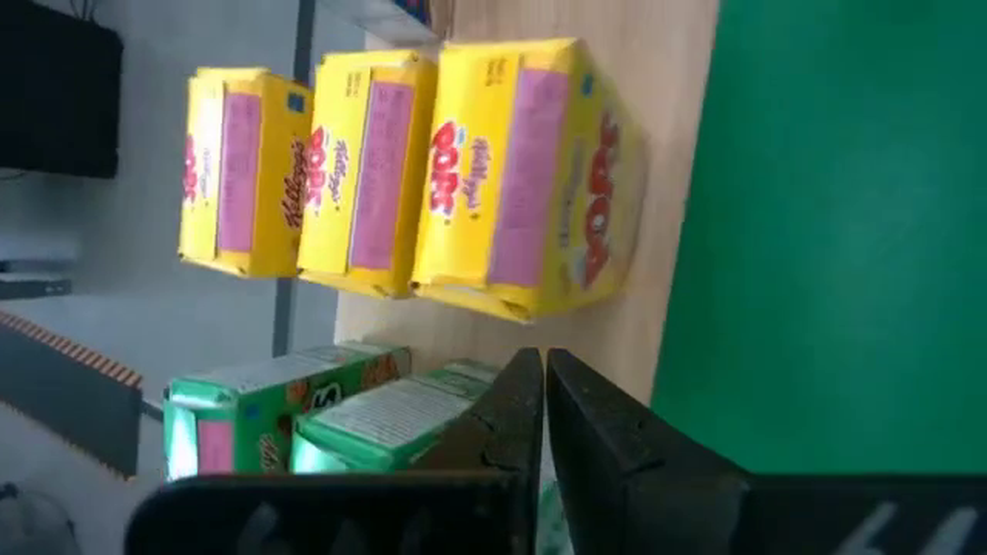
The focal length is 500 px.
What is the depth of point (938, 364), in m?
0.305
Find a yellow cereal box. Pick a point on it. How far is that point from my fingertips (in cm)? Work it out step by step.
Where the fingertips would meet: pixel (544, 370), depth ≈ 11.0 cm
Yellow cereal box: pixel (535, 148), depth ≈ 12.3 cm
Ahead = object depth - fingertip depth = 12.3 - 11.0 = 1.3 cm
Right of the fingertips ≈ -0.1 cm
Down from the fingertips ≈ -5.2 cm
Straight-line distance = √(ahead² + right² + down²) = √(1.3² + (-0.1)² + (-5.2)²) = 5.4 cm
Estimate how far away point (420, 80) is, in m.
0.142
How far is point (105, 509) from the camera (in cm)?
233.9
